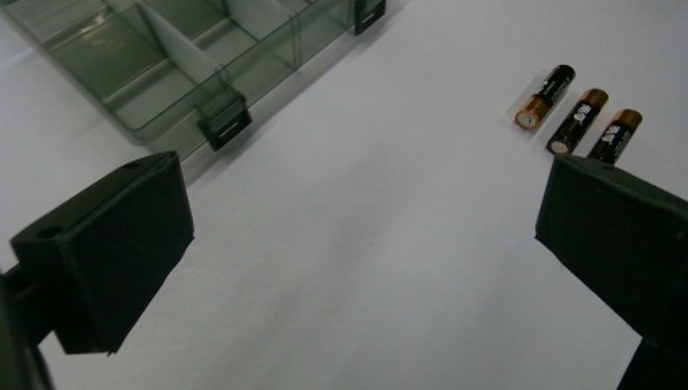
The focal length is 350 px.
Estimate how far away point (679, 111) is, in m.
0.222
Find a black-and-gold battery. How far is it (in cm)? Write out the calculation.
Position in the image: (607, 150)
Edges: (605, 129), (626, 143)
Apparent size = sqrt((626 - 605)**2 + (143 - 129)**2) = 25 px
Actual size ~ 1.3 cm
Distance = focal length * actual size / apparent size = 350 * 1.3 / 25 = 18.2 cm
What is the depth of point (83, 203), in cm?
6.3
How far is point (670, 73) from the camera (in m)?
0.234
